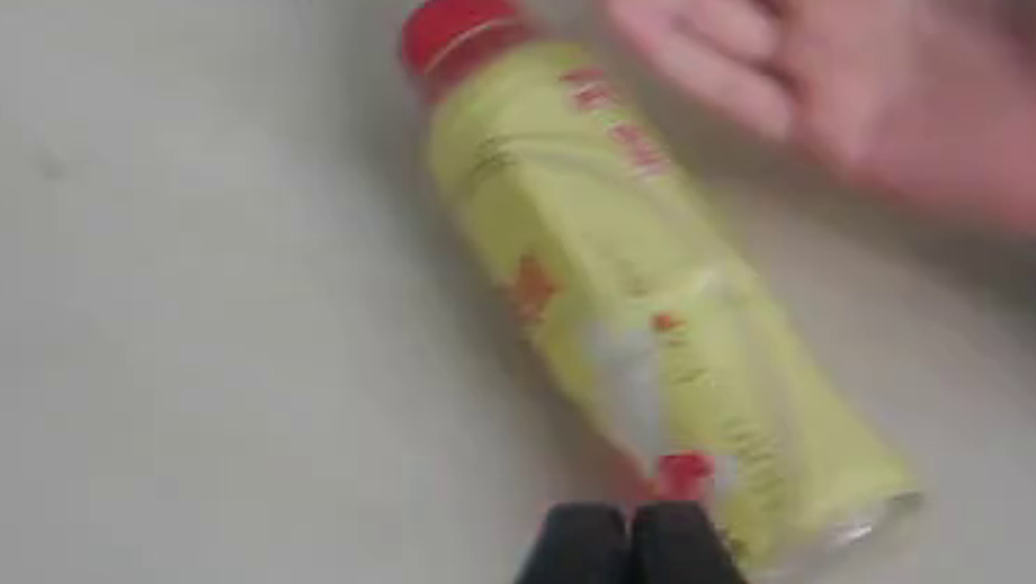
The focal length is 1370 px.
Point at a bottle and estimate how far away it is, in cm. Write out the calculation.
Position in the image: (654, 325)
Opposite edges: (540, 351), (713, 220)
Size in pixels = sqrt((713 - 540)^2 + (351 - 220)^2) = 217 px
Actual size ≈ 5.8 cm
Depth = focal length * actual size / size in pixels = 1370 * 5.8 / 217 = 36.6 cm
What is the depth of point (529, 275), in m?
0.365
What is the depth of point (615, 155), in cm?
36.1
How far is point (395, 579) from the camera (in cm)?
37.7
